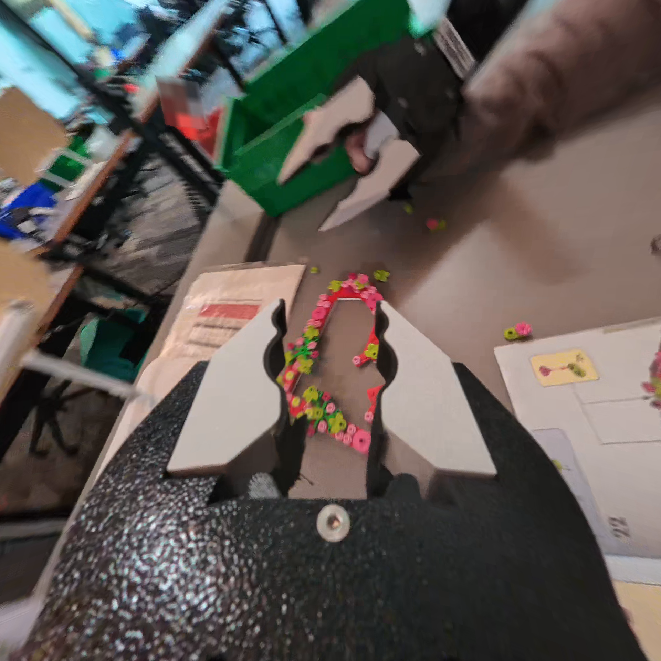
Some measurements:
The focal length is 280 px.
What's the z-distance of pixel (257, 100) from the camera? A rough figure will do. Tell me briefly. Pixel (257, 100) sits 18 in from the camera.
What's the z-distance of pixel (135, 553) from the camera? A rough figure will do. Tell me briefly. Pixel (135, 553) sits 2 in from the camera.
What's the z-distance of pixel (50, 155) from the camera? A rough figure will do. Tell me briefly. Pixel (50, 155) sits 49 in from the camera.
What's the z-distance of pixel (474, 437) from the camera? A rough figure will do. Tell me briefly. Pixel (474, 437) sits 3 in from the camera.
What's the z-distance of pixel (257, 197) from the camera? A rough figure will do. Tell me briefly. Pixel (257, 197) sits 15 in from the camera.
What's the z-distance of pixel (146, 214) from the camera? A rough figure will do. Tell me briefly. Pixel (146, 214) sits 123 in from the camera.
